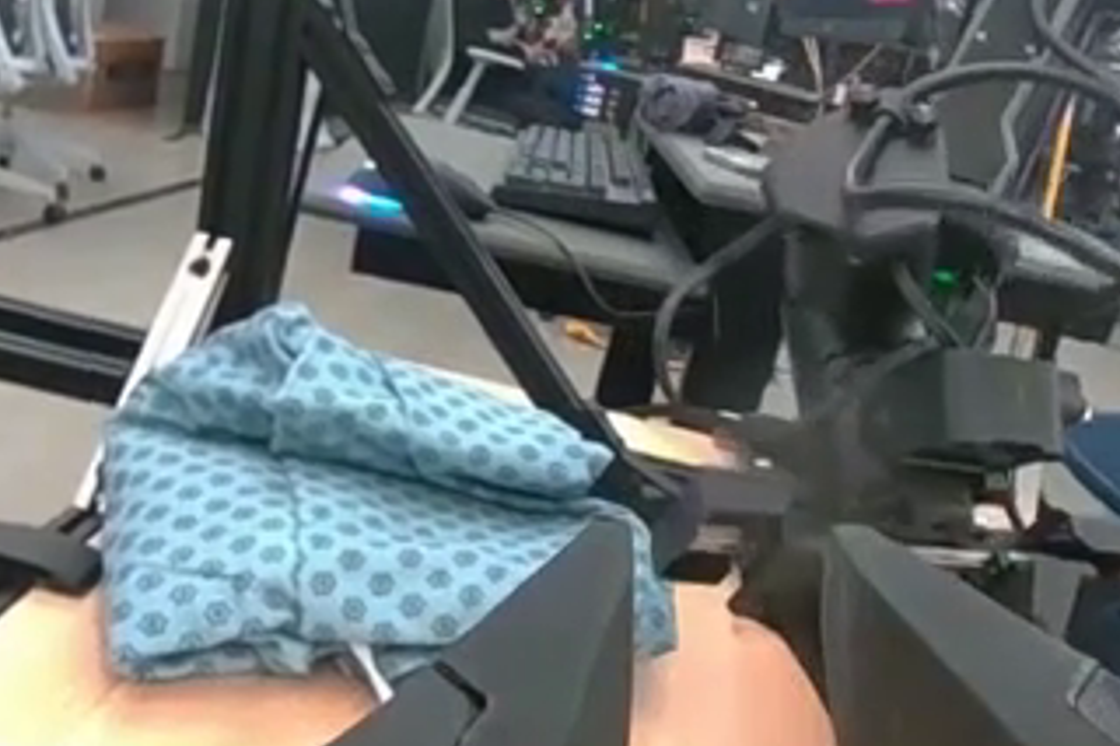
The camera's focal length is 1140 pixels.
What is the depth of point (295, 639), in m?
0.424
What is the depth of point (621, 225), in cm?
104.7
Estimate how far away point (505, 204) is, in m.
1.014
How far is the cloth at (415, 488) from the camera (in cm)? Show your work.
True size: about 20.2 cm
Edge pixels: (106, 493), (589, 486)
Size in the image = sqrt((589 - 106)^2 + (493 - 486)^2) = 483 px
Distance = focal length * true size / size in the image = 1140 * 20.2 / 483 = 47.7 cm
